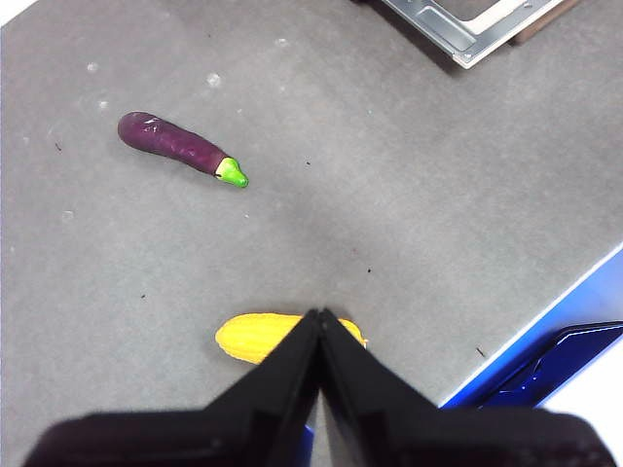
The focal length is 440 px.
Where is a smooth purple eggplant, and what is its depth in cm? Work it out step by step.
Location: (141, 130)
Endpoints: (180, 160), (191, 132)
Size in the image = sqrt((191 - 180)^2 + (160 - 132)^2) = 30 px
Real size ≈ 3.2 cm
Depth = focal length * real size / size in the image = 440 * 3.2 / 30 = 46.9 cm
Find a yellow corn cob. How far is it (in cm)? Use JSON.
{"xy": [249, 336], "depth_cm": 37.7}
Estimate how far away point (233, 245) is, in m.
0.454
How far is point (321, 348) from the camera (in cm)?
10.7
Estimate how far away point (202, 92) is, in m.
0.532
